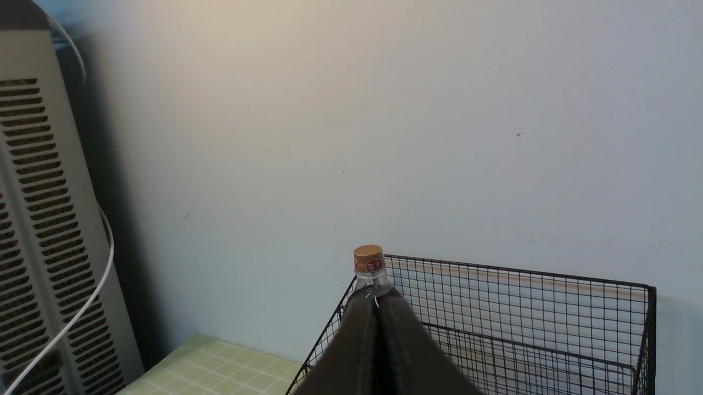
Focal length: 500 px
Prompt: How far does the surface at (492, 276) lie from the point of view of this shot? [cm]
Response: 63.8

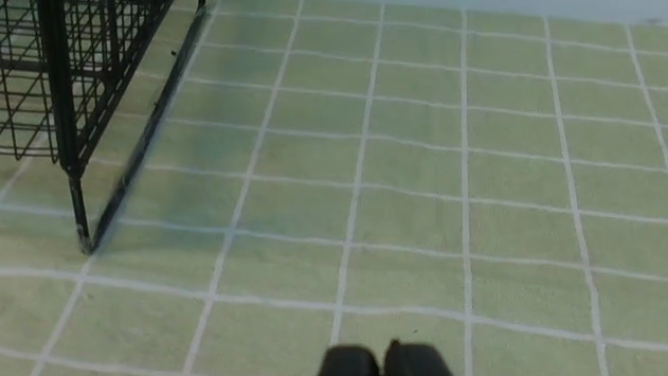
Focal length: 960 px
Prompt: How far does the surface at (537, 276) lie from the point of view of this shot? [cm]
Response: 38.1

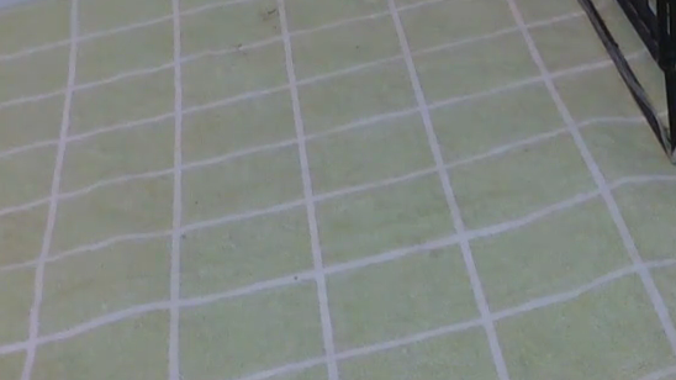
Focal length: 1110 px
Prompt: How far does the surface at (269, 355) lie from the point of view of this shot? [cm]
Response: 33.7

